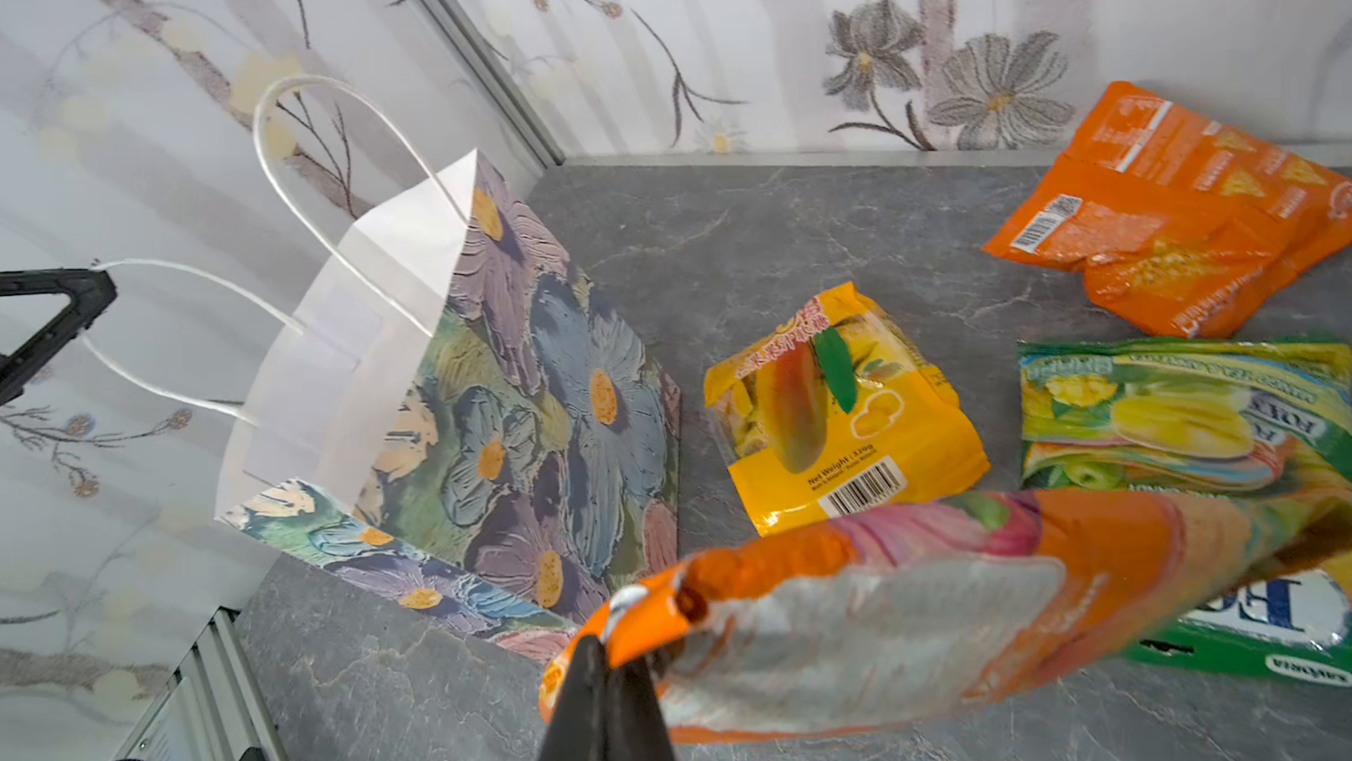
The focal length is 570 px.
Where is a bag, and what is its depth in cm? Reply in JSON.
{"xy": [452, 449], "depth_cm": 24.8}
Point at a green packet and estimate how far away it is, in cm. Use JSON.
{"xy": [1223, 417], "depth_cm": 28.0}
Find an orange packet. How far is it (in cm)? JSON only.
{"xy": [1189, 214], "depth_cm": 32.6}
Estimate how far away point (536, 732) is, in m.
0.414
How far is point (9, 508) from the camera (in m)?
0.562
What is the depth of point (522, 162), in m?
0.863
